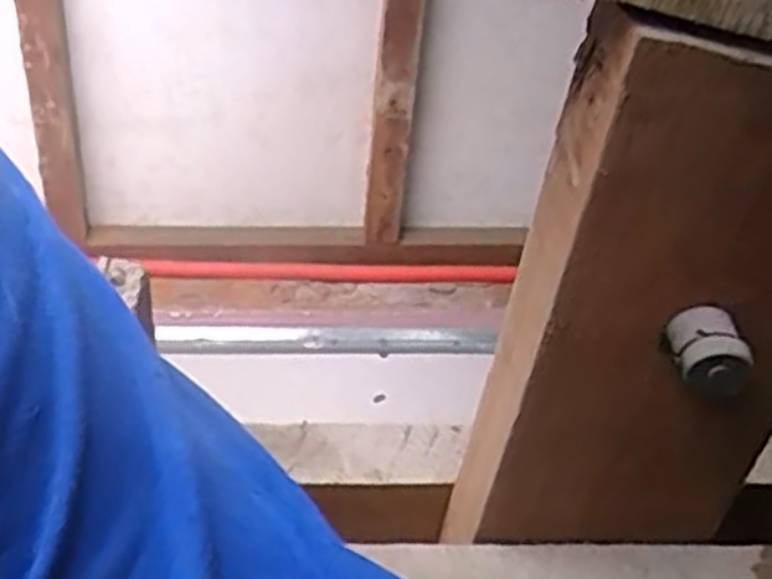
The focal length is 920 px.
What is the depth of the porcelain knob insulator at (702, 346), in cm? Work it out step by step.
Edges: (686, 309), (732, 395)
True span ≈ 3.6 cm
Apparent span = √((732 - 686)² + (395 - 309)²) = 98 px
Depth = focal length · true span / apparent span = 920 · 3.6 / 98 = 33.8 cm
